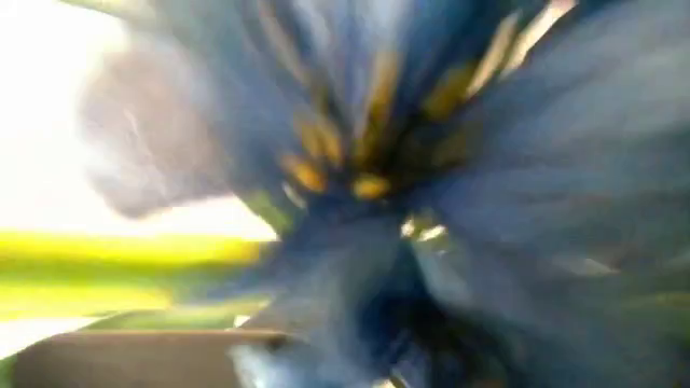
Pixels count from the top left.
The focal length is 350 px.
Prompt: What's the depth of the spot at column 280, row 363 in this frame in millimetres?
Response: I'd say 36 mm.

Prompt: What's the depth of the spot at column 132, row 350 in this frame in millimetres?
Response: I'd say 36 mm.

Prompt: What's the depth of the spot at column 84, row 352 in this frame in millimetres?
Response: I'd say 36 mm.

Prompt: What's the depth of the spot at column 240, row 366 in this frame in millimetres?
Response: I'd say 35 mm.

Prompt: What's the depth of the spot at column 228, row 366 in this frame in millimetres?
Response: I'd say 35 mm.

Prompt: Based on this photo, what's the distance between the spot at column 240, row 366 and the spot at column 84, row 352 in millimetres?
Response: Estimated: 16 mm.

